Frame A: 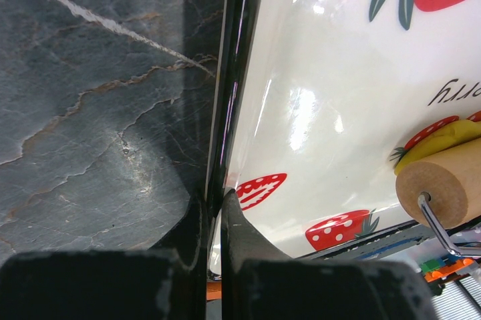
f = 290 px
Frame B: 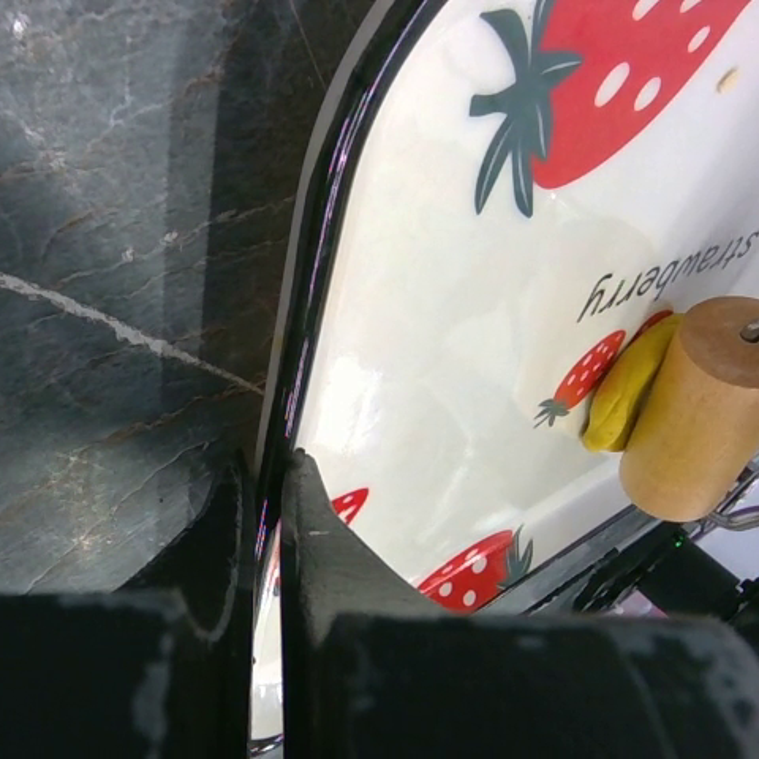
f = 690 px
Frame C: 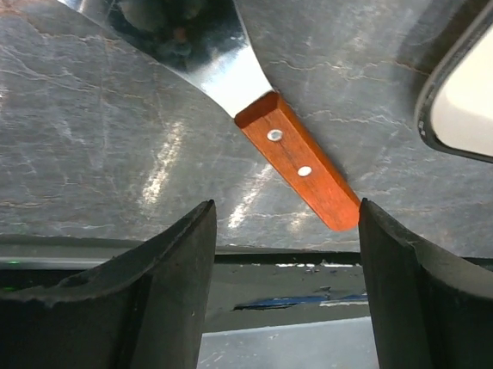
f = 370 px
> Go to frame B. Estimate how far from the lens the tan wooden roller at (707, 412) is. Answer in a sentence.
Measured from the camera, the tan wooden roller at (707, 412) is 23.0 cm away.
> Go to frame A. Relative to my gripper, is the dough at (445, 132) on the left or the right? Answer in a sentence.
Relative to the end effector, the dough at (445, 132) falls on the right.
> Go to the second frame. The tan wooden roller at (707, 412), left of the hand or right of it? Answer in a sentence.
Relative to the end effector, the tan wooden roller at (707, 412) falls on the right.
